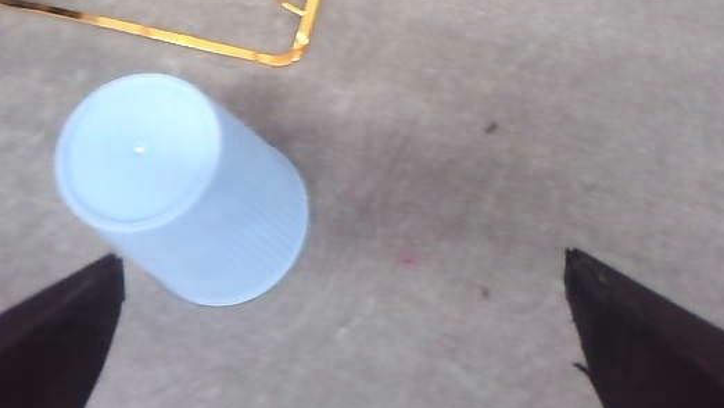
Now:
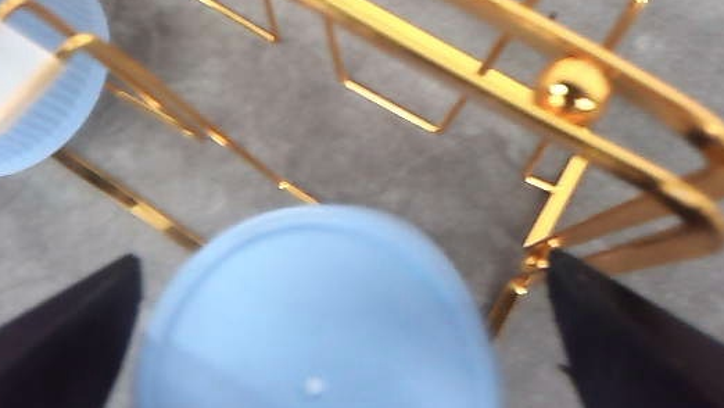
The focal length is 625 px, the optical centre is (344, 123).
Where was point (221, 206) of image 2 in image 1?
out of view
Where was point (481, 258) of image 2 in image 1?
out of view
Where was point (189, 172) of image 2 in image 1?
out of view
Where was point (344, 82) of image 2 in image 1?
out of view
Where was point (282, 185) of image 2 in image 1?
out of view
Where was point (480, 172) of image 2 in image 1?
out of view
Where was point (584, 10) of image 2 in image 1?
out of view
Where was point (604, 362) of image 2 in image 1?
on the gripper
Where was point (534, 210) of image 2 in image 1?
out of view
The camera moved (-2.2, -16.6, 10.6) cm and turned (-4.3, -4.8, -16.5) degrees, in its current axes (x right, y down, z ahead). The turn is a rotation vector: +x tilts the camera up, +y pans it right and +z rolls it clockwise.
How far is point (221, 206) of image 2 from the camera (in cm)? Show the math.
In image 1: out of view, so can't triangulate
Depth ≈ 25.6 cm
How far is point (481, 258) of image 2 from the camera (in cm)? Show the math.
In image 1: out of view, so can't triangulate
Depth ≈ 24.2 cm
